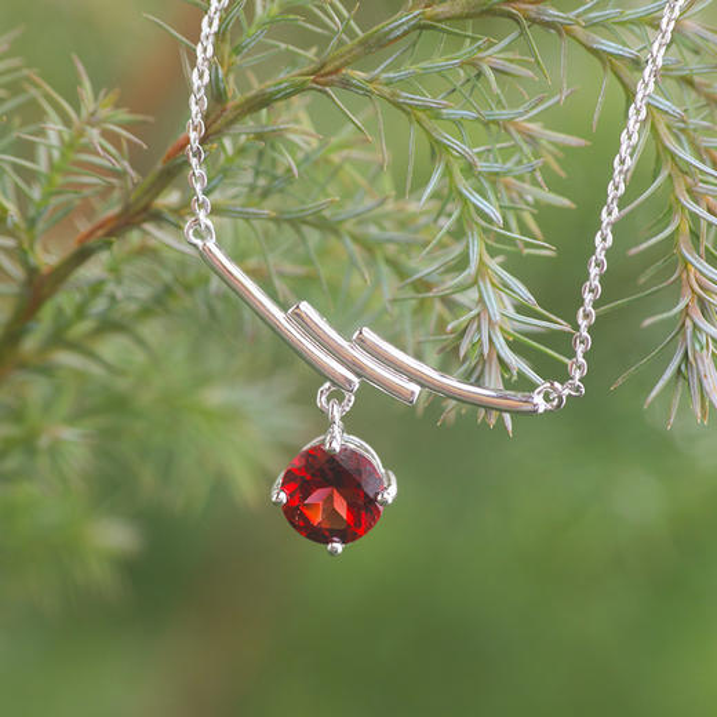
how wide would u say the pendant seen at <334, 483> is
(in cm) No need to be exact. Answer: 1 centimetre
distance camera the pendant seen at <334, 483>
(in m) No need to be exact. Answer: 0.10 metres
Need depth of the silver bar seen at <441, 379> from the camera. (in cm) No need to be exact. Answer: 9 centimetres
